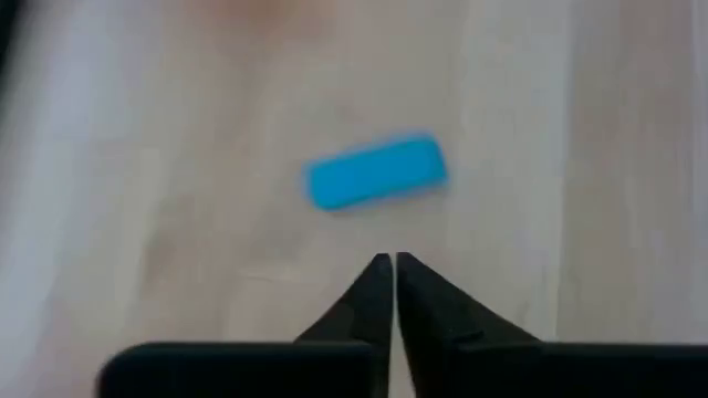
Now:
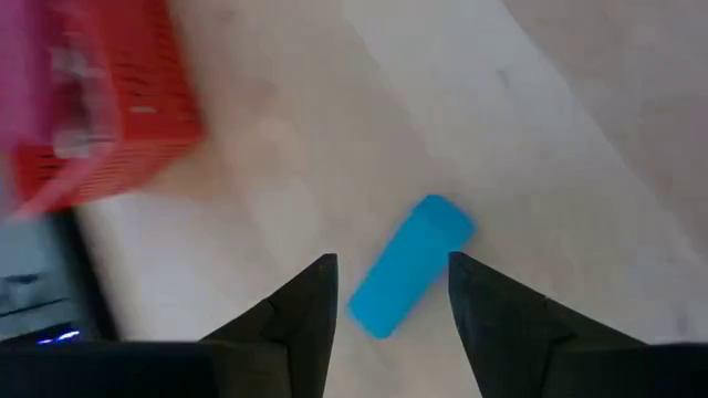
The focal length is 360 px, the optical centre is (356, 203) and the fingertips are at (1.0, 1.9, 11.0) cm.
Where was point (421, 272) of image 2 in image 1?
[379, 181]
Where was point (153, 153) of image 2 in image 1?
out of view
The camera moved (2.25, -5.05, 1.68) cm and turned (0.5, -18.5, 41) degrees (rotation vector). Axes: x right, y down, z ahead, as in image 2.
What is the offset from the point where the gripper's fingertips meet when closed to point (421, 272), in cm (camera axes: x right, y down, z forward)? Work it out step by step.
Same point in image 1: (379, 181)
Lens distortion: small
Corrected for the turn = (379, 181) rotated by (-0.5, 18.5, -41) degrees = (471, 130)
Disparity in y = 130 - 272 = -142 px
Pixels from centre = 130 - 203 = -73 px
Depth = (focal length × move down - pixels from centre × move ahead) / disparity = (360 × (-5.05) - (-73) × 1.68) / (-142) = (-1818 - (-122.64)) / (-142) = -1695.36 / (-142) = 11.9 cm
Right of the camera = (x - centre x) × depth / focal length = (421 - 356) × 11.9 / 360 = 2.1 cm
Down from the camera = (y - centre y) × depth / focal length = (272 - 203) × 11.9 / 360 = 2.3 cm
Offset = (right, down, depth) - fingertips = (2.1, 2.3, 11.9) - (1.0, 1.9, 11.0) = (1.1, 0.4, 0.9) cm
Would the fingertips close on that exact spot? maybe
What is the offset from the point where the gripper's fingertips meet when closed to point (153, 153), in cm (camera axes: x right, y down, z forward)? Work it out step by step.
Same point in image 1: out of view, so can't triangulate
Estimated depth ≈ 17.7 cm
Right of the camera = (x - centre x) × depth / focal length = (153 - 356) × 17.7 / 360 = -10.0 cm
Down from the camera = (y - centre y) × depth / focal length = (153 - 203) × 17.7 / 360 = -2.5 cm
Offset = (right, down, depth) - fingertips = (-10.0, -2.5, 17.7) - (1.0, 1.9, 11.0) = (-11.0, -4.4, 6.7) cm
Would the fingertips close on that exact spot? no
